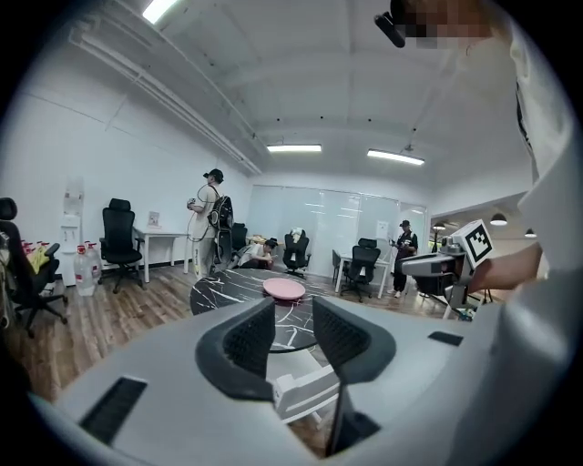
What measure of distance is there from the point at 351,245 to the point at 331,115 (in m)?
3.15

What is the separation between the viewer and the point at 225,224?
5.298 feet

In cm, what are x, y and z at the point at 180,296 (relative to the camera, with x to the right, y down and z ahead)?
(-143.8, 83.0, 138.1)

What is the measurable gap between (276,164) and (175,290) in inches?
156.40

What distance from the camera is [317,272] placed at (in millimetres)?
3555

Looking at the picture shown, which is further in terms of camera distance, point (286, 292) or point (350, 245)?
point (350, 245)

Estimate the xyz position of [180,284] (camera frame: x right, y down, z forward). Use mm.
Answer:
(-1676, 789, 1649)

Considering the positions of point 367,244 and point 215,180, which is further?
point 367,244

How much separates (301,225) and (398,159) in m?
2.73

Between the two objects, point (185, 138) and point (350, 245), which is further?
point (350, 245)

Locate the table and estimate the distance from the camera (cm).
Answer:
(238, 289), 68.2 cm

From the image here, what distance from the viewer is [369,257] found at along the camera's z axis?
223.5cm

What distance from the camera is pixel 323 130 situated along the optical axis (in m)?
2.64

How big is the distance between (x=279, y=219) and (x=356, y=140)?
292.7 centimetres

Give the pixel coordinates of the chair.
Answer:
[305, 394]

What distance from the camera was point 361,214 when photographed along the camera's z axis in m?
3.36

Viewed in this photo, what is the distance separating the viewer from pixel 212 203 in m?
1.54

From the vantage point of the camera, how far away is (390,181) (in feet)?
10.46

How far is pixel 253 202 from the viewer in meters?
4.06
